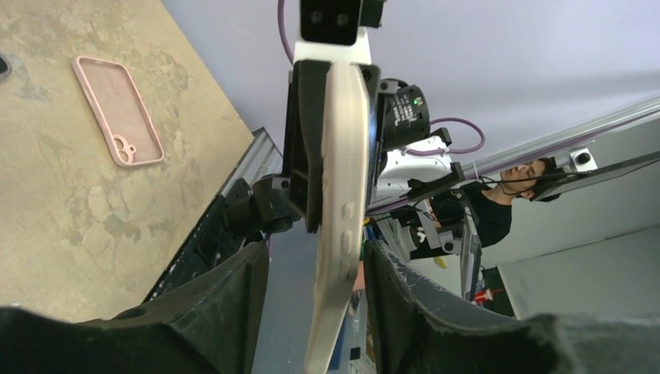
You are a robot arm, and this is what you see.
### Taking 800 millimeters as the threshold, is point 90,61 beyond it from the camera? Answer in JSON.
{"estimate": false}

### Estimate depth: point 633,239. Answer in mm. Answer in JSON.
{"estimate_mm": 2849}

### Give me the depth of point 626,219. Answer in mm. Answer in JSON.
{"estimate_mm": 2736}

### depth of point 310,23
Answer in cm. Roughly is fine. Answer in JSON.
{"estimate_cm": 23}

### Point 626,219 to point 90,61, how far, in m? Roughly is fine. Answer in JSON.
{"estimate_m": 3.60}

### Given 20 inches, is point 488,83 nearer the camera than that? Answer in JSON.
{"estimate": false}

